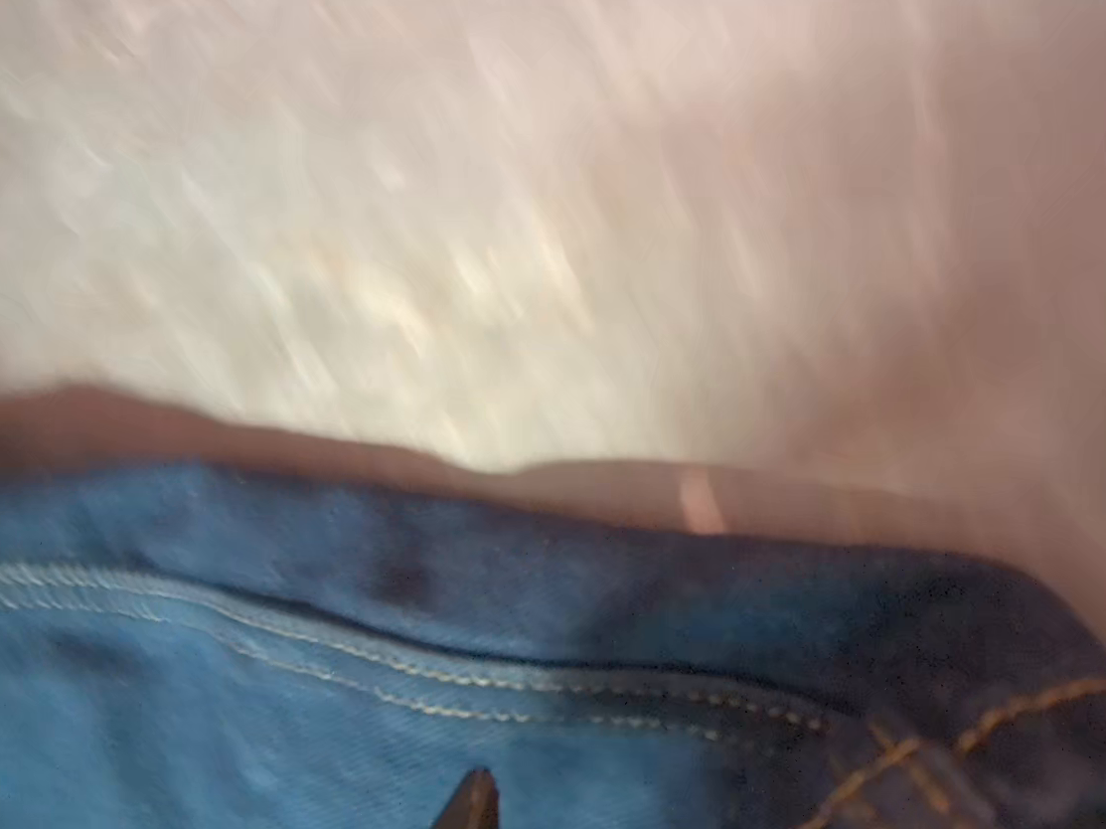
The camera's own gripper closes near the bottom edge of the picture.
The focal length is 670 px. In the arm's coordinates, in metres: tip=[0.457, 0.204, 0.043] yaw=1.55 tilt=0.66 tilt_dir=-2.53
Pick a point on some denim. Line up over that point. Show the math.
Denim: pixel (106, 719)
Spot straight below the gripper: (657, 770)
Offset right in the image ≈ -0.123 m
Offset up in the image ≈ -0.006 m, ignoring height (the point only appears above the landing spot because of the viewpoint)
Image right, in the arm's axes = (cos(yaw), sin(yaw)) = (cos(1.55), sin(1.55)) = (0.021, 1.000)
Image up, in the arm's axes = (-sin(yaw), cos(yaw)) = (-1.000, 0.021)
Move = offset right × image right + offset up × image up = -0.123 × (0.021, 1.000) + (-0.006) × (-1.000, 0.021) = (0.003, -0.123) m
Goal = tip + move = (0.457, 0.204) + (0.003, -0.123) = (0.460, 0.081) m
Distance to move = √(0.003² + (-0.123)²) = 0.123 m
Lined up already (within 0.02 m)? 0.123 ≥ 0.02, so no
